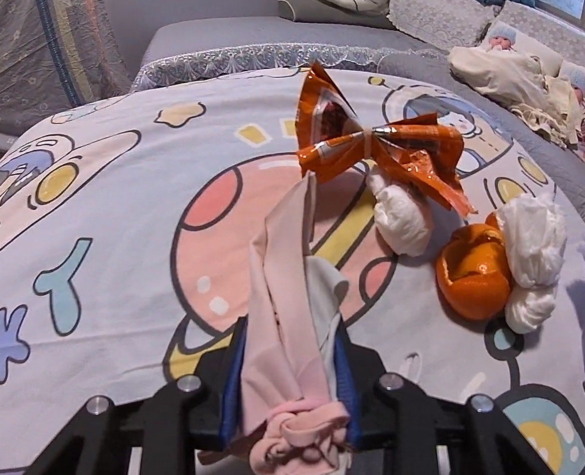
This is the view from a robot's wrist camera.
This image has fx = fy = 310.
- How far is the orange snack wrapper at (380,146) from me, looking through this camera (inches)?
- approximately 7.1 inches
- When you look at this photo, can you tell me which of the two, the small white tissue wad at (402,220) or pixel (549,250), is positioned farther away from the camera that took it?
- the small white tissue wad at (402,220)
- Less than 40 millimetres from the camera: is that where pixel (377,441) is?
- no
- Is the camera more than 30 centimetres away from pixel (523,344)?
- no
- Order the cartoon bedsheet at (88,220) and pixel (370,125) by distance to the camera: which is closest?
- the cartoon bedsheet at (88,220)
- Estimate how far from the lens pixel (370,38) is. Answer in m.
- approximately 1.256 metres
